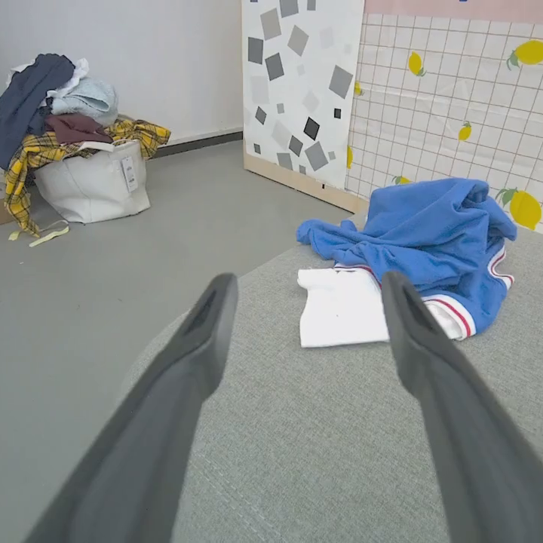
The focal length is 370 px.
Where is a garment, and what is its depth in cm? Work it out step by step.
Pixel: (47, 74)
Edges: (1, 95), (44, 117)
Size in pixels = √((44 - 1)² + (117 - 95)²) = 48 px
Physical size ≈ 13.6 cm
Depth = focal length × physical size / size in pixels = 370 × 13.6 / 48 = 104.8 cm
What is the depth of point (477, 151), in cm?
98.1
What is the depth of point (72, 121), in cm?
108.5
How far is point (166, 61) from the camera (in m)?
1.64
